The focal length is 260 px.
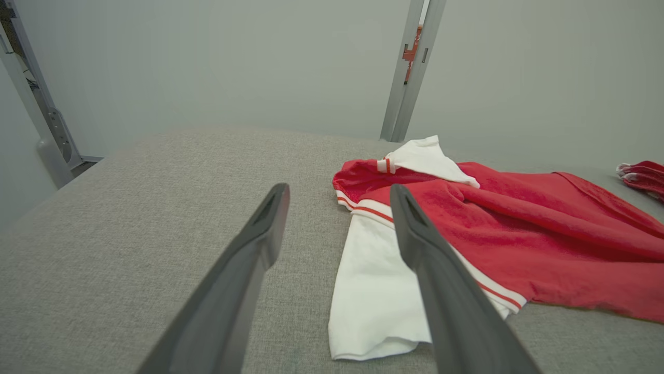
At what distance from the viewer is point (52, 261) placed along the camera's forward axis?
192mm

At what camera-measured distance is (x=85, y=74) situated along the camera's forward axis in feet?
2.136

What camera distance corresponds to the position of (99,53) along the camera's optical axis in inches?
24.49

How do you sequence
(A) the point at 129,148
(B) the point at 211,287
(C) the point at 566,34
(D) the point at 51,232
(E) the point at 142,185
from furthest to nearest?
1. (C) the point at 566,34
2. (A) the point at 129,148
3. (E) the point at 142,185
4. (D) the point at 51,232
5. (B) the point at 211,287

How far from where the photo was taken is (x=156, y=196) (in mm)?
262

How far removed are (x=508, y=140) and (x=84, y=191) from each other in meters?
0.967

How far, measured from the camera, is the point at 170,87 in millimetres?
675

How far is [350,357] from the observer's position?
15.8cm

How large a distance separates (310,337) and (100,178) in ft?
1.012

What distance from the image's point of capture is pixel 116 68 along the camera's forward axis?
64.4 cm

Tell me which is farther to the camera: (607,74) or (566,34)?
(607,74)

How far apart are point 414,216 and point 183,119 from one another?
2.654 feet

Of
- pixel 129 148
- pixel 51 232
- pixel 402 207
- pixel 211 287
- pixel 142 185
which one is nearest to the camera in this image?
pixel 211 287

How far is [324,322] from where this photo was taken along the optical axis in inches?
6.94

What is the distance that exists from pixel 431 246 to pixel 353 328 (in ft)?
0.412

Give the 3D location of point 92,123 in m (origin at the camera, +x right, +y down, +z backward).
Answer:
(-0.724, -0.168, -0.729)

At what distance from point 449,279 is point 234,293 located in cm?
5.7

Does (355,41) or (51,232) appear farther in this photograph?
(355,41)

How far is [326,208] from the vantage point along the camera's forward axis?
26.7 centimetres

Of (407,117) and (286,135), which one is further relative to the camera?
(407,117)

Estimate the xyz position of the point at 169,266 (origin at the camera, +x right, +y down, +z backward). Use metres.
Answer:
(-0.130, 0.070, -0.197)

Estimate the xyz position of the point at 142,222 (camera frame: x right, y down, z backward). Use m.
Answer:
(-0.177, 0.041, -0.231)

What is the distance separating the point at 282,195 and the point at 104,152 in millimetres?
996
